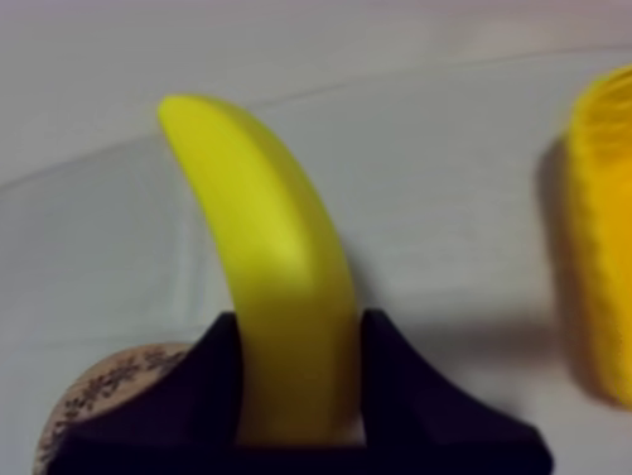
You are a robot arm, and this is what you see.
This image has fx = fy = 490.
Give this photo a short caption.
Yellow banana between gripper fingers

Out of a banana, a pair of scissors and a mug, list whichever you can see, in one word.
Banana

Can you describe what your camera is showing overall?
A yellow banana lies between my two dark gripper fingers over a pale, whitish surface. Part of a yellow-orange object shows at the right edge, and a round tan item with a dark leafy pattern is partly hidden at the lower left. The picture is a little blurry.

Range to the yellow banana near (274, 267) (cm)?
Approx. 12.5 centimetres

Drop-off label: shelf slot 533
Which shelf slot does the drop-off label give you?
Slot 533

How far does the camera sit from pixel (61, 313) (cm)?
Approx. 43.6 centimetres

